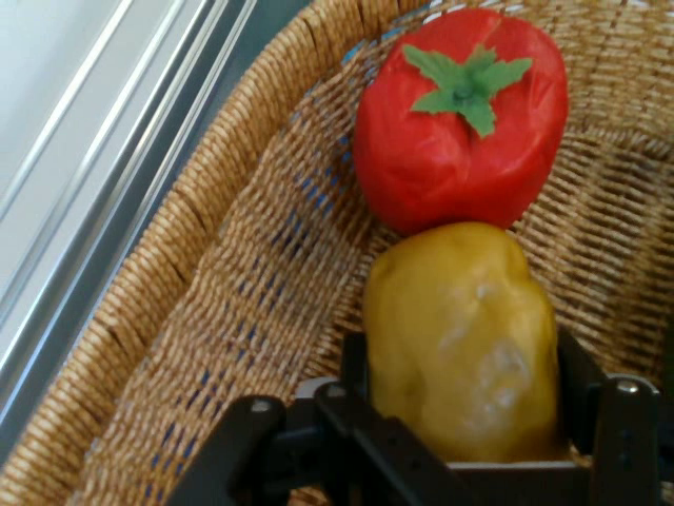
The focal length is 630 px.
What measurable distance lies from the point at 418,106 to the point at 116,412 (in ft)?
0.417

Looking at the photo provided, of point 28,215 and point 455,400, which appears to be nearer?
point 455,400

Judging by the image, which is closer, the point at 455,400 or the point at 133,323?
the point at 455,400

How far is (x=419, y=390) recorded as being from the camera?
153 millimetres

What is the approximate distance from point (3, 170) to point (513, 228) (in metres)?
0.259

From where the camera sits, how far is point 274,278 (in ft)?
0.774

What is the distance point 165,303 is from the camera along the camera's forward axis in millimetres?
192

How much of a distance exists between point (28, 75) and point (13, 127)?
0.033 m

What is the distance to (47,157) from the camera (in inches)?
13.13

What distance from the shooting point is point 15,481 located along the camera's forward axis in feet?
0.531

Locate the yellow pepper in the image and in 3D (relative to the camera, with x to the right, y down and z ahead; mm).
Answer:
[463,328], at (30, 18, 153)

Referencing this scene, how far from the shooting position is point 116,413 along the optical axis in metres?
0.187

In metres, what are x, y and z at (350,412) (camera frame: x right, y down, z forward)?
(0.002, 0.031, 0.122)

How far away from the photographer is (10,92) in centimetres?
35.2

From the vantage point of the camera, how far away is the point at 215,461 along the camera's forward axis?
11.3 cm

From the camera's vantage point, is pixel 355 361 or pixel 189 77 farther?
pixel 189 77

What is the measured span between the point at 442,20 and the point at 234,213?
0.304ft

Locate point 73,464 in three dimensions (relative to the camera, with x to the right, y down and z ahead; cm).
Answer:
(-7.2, 5.8, 17.6)
